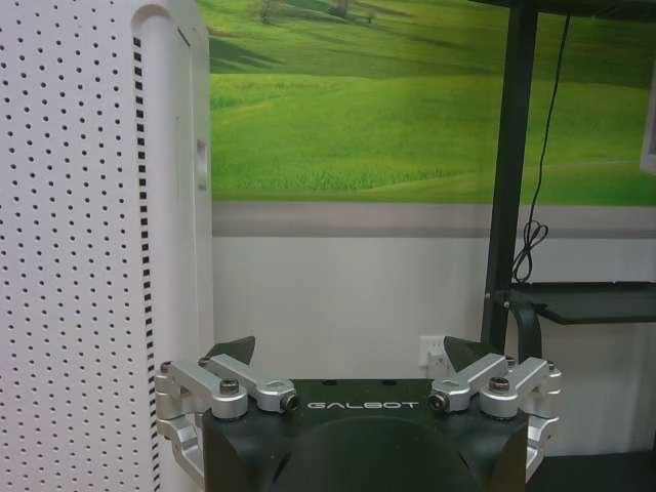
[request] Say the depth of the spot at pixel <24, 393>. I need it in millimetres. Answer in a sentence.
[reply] The spot at pixel <24, 393> has a depth from the camera of 437 millimeters.
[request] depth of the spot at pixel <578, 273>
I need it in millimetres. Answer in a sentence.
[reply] The range from the camera to the spot at pixel <578, 273> is 1057 millimeters.
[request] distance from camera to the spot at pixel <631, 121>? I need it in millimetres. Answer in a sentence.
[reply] The spot at pixel <631, 121> sits 1001 millimeters from the camera.
